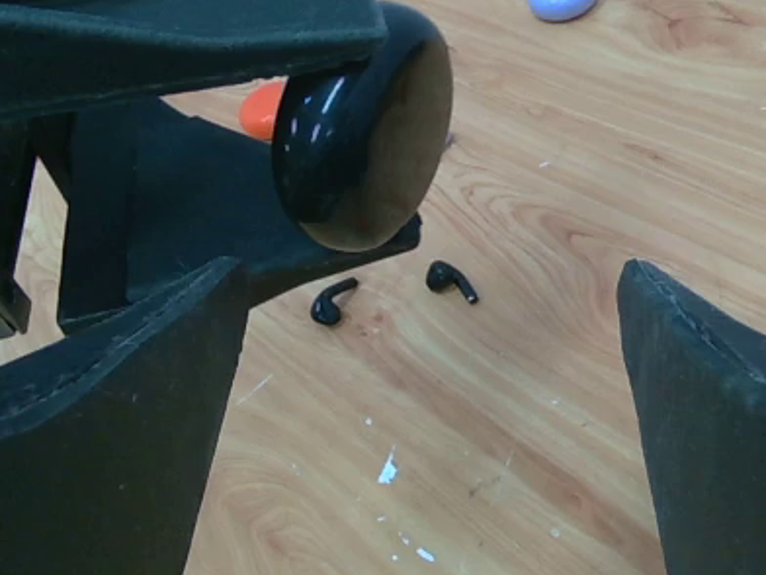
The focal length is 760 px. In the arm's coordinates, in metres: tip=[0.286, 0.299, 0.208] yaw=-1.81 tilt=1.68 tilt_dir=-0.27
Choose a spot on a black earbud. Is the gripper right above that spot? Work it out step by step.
Black earbud: at (440, 274)
Where the gripper would land: (430, 280)
Offset right in the image ~ -0.059 m
Offset up in the image ~ 0.162 m
Image right, in the arm's axes = (cos(yaw), sin(yaw)) = (cos(-1.81), sin(-1.81)) = (-0.237, -0.972)
Image up, in the arm's axes = (-sin(yaw), cos(yaw)) = (0.972, -0.237)
Move = offset right * image right + offset up * image up = -0.059 * (-0.237, -0.972) + 0.162 * (0.972, -0.237) = (0.171, 0.019) m
Target = tip + move = (0.286, 0.299) + (0.171, 0.019) = (0.457, 0.318) m
Length of the move = sqrt(0.171**2 + 0.019**2) = 0.172 m
Lined up (within 0.02 m)? 0.172 >= 0.02, so no
